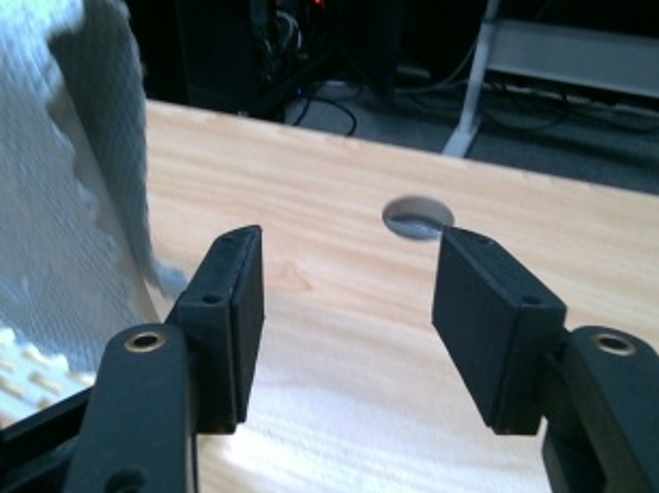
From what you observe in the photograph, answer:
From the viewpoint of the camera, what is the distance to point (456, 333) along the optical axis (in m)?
0.097

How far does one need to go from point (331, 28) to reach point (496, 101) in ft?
2.321

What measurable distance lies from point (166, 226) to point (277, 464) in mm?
190

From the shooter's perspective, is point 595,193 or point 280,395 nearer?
point 280,395

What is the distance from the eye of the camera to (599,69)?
52.82 inches

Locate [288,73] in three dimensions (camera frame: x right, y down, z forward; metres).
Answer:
(-0.155, -0.648, 1.745)

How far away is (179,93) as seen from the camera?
1.428 meters

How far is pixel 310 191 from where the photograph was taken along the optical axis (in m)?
0.356

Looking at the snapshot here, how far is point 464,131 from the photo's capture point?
1.557 meters

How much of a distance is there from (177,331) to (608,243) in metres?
0.317

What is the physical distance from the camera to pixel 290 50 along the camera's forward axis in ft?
5.641

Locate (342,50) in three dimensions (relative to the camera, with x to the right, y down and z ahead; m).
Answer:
(0.049, -0.789, 1.875)

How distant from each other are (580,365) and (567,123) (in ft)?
6.160

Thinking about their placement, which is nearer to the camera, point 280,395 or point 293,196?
point 280,395

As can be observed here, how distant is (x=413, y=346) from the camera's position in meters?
0.253

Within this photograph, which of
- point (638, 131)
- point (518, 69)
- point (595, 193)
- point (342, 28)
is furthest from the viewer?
point (342, 28)

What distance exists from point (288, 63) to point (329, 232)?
5.168 feet

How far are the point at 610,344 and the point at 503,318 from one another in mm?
15

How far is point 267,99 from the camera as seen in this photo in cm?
165.0

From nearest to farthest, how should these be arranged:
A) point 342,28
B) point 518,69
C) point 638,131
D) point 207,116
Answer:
1. point 207,116
2. point 518,69
3. point 638,131
4. point 342,28

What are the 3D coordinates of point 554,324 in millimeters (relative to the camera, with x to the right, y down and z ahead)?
(35, 12, 74)

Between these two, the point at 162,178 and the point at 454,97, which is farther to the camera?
the point at 454,97

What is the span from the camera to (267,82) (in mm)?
1666
